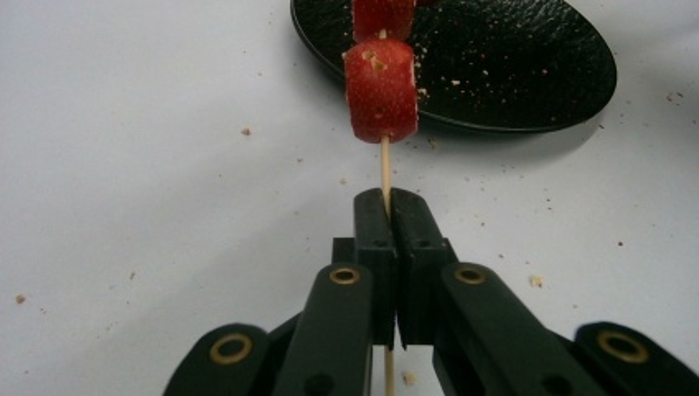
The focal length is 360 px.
**How far is the tabletop @ 149,165 from me, looking through this camera?**
16 centimeters

**How far apart, point to point, are the surface at 152,297 and the tabletop @ 149,165?**
6 centimeters

**the surface at 167,215 further than 30 centimeters from cam
True or false?**
False

**Is the distance from the camera to the surface at 258,314 smaller than the distance from the camera to the surface at 83,37? True or false?**
True

**From where the camera is, is the surface at 152,297 the more distant one compared to the surface at 86,129? True or false?**
False

